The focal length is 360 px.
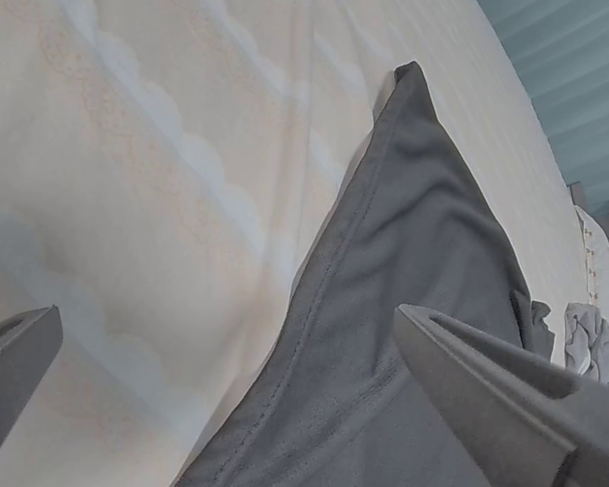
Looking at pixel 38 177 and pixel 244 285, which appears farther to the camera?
pixel 244 285

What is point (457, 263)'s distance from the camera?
0.996ft

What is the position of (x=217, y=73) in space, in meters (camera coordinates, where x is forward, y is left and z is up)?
(0.157, 0.040, 0.080)

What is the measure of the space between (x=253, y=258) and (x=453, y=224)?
8.21 inches

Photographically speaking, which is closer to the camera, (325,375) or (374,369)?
(325,375)

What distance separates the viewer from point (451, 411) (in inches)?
3.29

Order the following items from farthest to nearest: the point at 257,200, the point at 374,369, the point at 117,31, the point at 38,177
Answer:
the point at 374,369 > the point at 257,200 > the point at 117,31 > the point at 38,177

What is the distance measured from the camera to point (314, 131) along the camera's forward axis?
202 mm

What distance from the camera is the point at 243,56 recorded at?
0.171m

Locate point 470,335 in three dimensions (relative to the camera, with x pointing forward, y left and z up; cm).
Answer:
(8.5, -3.8, -2.2)

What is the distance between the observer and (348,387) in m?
0.185

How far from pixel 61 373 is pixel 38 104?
9.1 centimetres

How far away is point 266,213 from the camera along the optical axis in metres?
0.167

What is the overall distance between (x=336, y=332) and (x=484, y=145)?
1.323 feet

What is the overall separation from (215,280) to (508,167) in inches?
22.23

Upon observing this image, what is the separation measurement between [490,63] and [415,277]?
711mm

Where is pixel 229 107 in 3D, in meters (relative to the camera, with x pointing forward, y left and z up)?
(0.159, 0.034, 0.063)

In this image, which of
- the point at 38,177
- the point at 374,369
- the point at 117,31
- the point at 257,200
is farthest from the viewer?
the point at 374,369

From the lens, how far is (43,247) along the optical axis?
97 mm

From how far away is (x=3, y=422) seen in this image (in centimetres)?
6.3

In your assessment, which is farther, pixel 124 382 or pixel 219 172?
pixel 219 172

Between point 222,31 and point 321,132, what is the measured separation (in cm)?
8.1

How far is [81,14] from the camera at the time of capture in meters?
0.107
